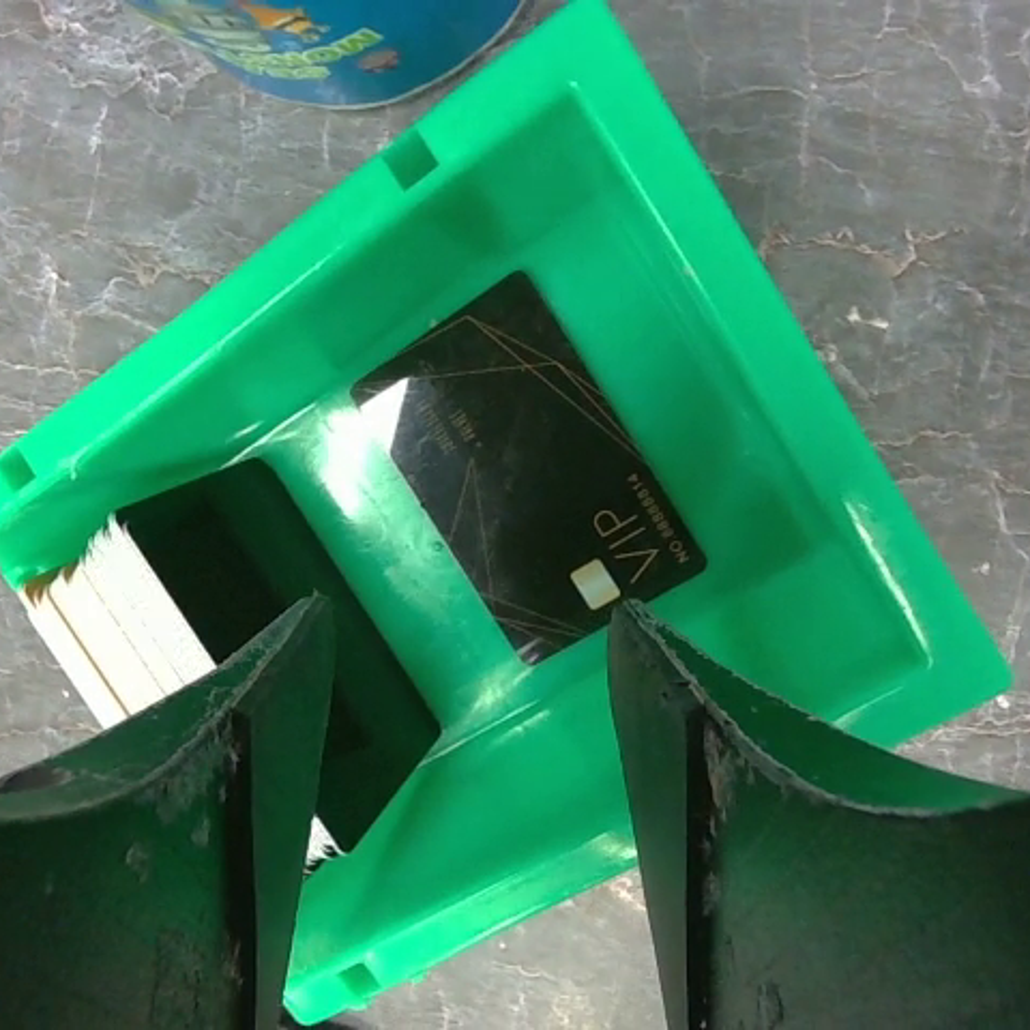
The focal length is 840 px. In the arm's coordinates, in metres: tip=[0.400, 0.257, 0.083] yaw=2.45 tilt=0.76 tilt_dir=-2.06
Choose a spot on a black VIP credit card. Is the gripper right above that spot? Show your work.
Black VIP credit card: at (513, 451)
Going straight down, the gripper lands at: (515, 553)
Offset right in the image ≈ 0.000 m
Offset up in the image ≈ 0.026 m
Image right, in the arm's axes = (cos(yaw), sin(yaw)) = (cos(2.45), sin(2.45)) = (-0.770, 0.638)
Image up, in the arm's axes = (-sin(yaw), cos(yaw)) = (-0.638, -0.770)
Move = offset right × image right + offset up × image up = 0.000 × (-0.770, 0.638) + 0.026 × (-0.638, -0.770) = (-0.017, -0.020) m
Target = tip + move = (0.400, 0.257) + (-0.017, -0.020) = (0.383, 0.237) m
Distance to move = √((-0.017)² + (-0.020)²) = 0.026 m
Lined up (within 0.02 m)? 0.026 ≥ 0.02, so no
